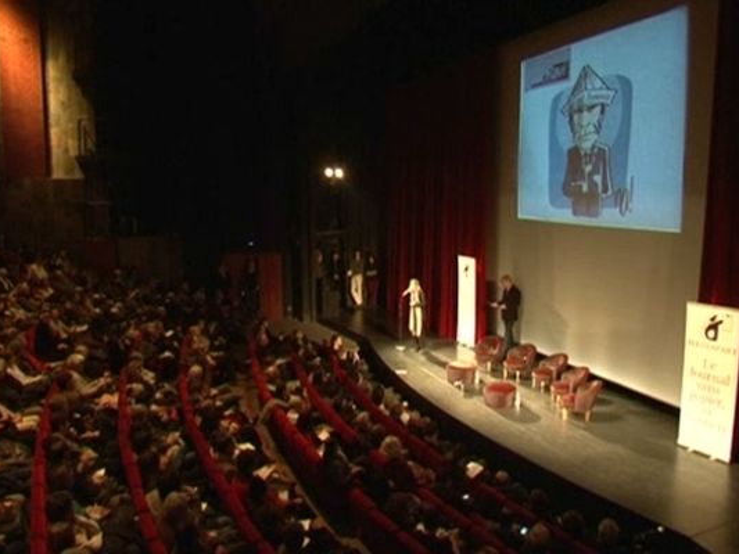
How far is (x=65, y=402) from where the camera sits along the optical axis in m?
6.24

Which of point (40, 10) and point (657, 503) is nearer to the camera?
point (657, 503)

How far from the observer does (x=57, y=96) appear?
1523cm

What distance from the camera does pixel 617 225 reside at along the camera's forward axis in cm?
773

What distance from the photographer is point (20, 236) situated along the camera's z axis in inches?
555

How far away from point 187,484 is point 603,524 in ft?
8.95

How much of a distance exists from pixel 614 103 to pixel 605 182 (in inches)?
31.6

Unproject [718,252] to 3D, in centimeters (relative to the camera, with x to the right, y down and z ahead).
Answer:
(300, -21, 649)

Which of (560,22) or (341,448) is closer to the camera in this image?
(341,448)

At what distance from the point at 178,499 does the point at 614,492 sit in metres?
3.25

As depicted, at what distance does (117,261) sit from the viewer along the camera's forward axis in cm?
1354

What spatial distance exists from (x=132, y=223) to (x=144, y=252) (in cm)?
143

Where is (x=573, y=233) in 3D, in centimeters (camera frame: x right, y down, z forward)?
(231, -49, 855)

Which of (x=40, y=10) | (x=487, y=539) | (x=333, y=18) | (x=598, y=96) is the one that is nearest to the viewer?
(x=487, y=539)

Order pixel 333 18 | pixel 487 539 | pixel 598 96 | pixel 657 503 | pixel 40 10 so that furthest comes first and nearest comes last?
1. pixel 40 10
2. pixel 333 18
3. pixel 598 96
4. pixel 657 503
5. pixel 487 539

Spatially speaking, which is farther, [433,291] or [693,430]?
[433,291]

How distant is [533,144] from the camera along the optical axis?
9.16m

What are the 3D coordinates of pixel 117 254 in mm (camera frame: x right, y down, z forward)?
(-4573, -414, 13531)

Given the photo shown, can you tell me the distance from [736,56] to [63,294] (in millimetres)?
8489

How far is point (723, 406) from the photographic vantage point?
20.0 ft

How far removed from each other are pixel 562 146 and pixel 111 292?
22.0 feet

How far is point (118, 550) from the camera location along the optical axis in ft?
13.5

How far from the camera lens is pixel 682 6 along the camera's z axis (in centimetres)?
685
